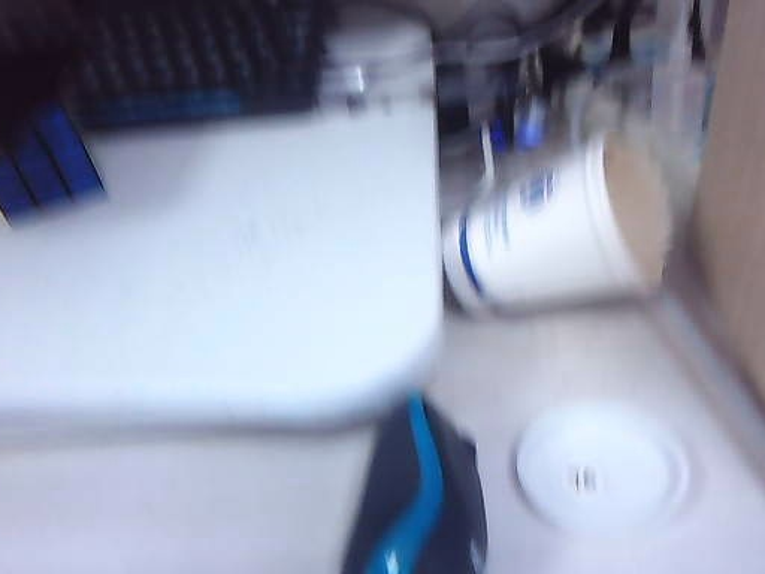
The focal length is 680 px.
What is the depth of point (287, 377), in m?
0.277
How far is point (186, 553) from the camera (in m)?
0.282
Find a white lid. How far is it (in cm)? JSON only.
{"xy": [601, 470], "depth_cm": 28.9}
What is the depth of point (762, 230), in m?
0.295
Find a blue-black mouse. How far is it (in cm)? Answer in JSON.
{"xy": [414, 559], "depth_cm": 20.7}
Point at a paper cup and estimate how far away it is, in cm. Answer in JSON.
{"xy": [577, 232], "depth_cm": 30.9}
